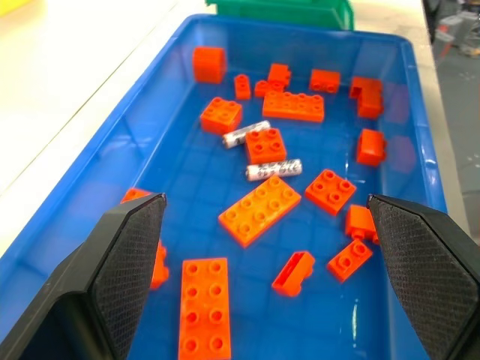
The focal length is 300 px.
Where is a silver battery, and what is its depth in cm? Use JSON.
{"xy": [235, 138], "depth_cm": 25.8}
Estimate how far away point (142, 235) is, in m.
0.079
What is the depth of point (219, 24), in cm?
30.7
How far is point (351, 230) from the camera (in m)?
0.208
